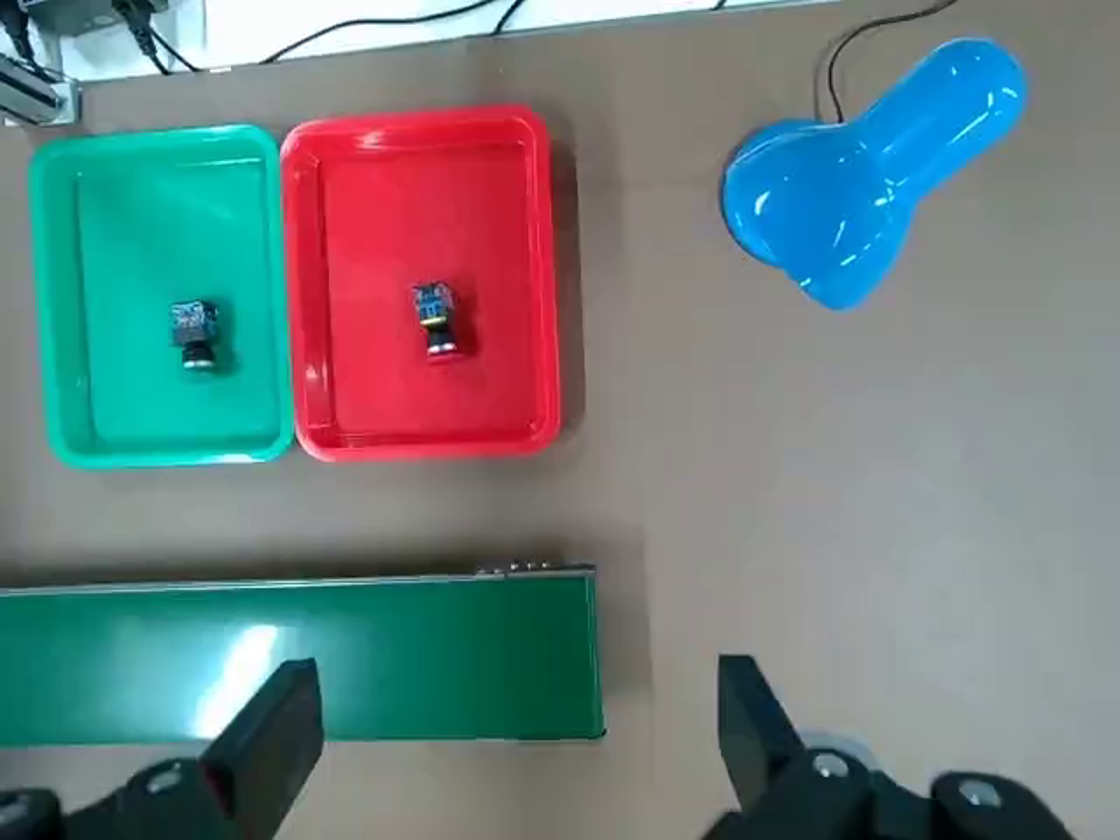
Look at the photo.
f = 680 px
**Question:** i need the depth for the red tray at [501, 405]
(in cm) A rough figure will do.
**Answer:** Around 68 cm.

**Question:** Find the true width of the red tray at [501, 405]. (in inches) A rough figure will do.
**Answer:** Something like 10 in.

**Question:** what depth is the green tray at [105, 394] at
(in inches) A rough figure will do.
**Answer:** Around 28 in.

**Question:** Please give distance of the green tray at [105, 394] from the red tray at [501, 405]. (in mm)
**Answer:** About 424 mm, straight-line.

